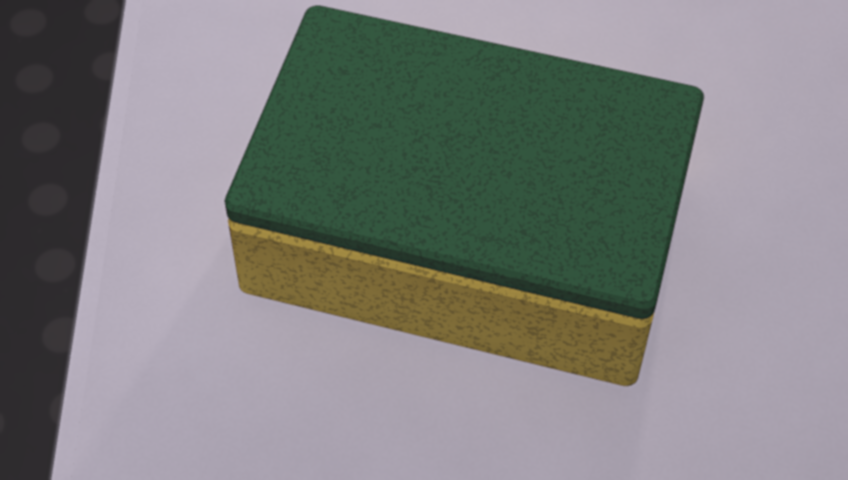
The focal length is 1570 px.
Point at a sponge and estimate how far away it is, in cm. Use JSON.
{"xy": [465, 192], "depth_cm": 31.3}
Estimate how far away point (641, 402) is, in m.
0.325
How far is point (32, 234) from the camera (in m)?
0.938
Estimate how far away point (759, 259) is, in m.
0.345
